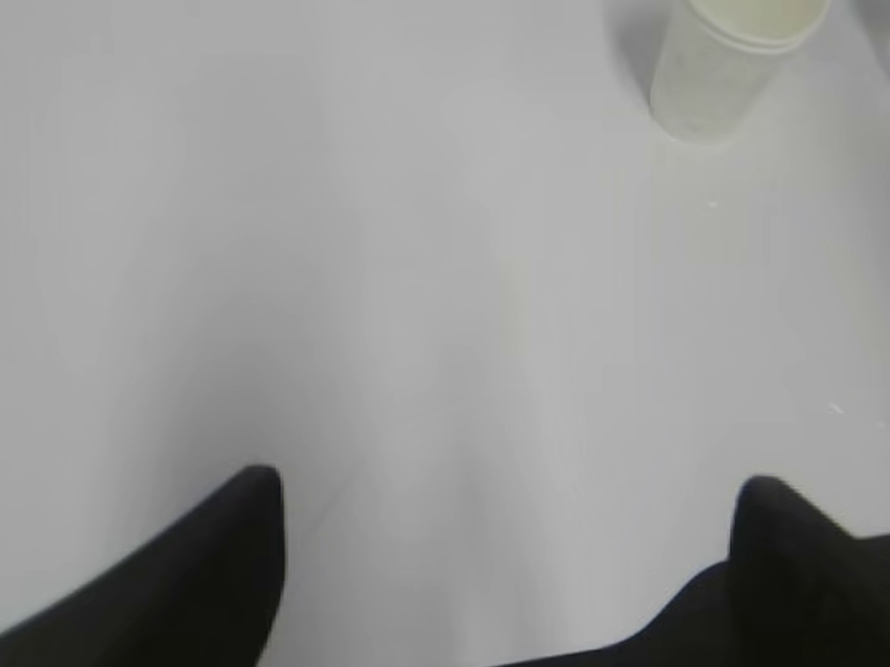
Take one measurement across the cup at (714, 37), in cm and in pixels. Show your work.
Actual span: about 5.9 cm
Edges: (669, 27), (792, 56)
Span in the image = sqrt((792 - 669)^2 + (56 - 27)^2) = 126 px
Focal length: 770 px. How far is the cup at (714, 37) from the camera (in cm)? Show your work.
Distance = focal length * actual span / span in the image = 770 * 5.9 / 126 = 36.1 cm
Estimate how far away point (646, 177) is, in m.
0.411
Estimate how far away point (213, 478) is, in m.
0.336
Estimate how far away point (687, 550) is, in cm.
32.9
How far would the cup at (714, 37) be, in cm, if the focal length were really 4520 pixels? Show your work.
Distance = focal length * actual span / span in the image = 4520 * 5.9 / 126 = 211.7 cm
